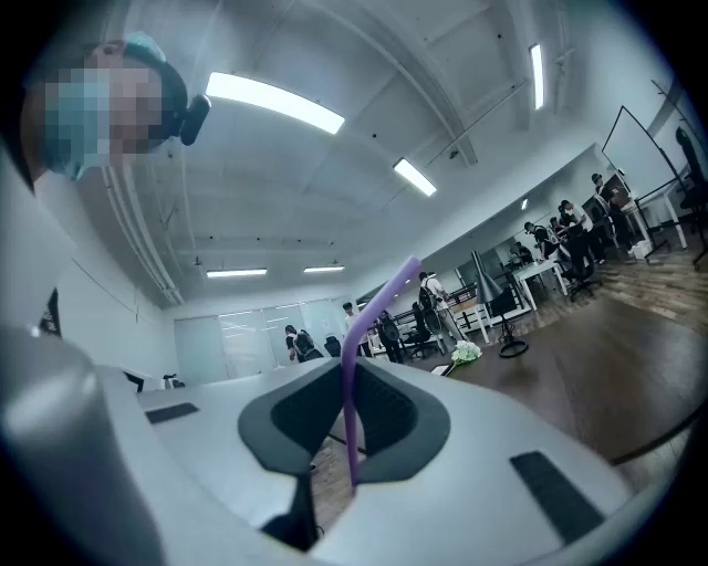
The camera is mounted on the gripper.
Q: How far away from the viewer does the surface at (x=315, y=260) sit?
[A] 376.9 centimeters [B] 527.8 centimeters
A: B
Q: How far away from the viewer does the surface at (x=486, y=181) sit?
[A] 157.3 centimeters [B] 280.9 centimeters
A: B
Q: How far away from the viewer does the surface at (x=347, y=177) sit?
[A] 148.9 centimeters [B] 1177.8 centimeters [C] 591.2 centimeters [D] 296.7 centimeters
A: D
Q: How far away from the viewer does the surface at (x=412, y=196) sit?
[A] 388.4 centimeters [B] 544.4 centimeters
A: A
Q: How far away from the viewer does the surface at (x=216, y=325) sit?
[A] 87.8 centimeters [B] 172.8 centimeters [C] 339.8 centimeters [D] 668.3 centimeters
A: C
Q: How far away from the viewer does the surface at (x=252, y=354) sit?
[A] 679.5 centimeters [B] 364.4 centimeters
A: B
